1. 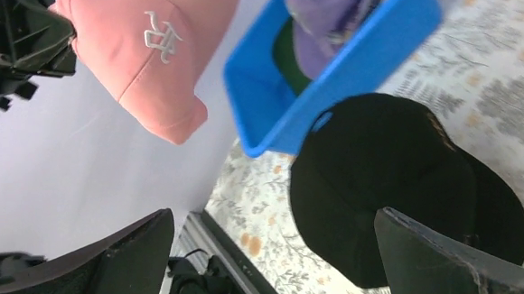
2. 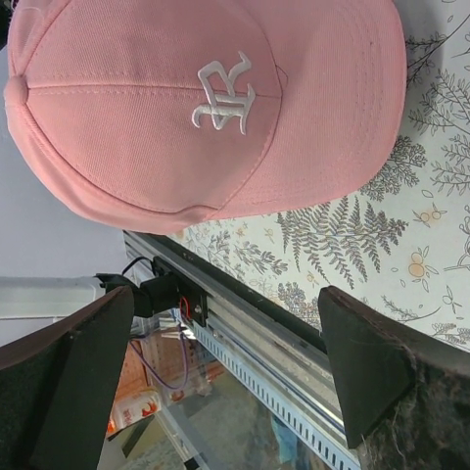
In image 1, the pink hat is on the left.
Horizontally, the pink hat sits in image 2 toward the left.
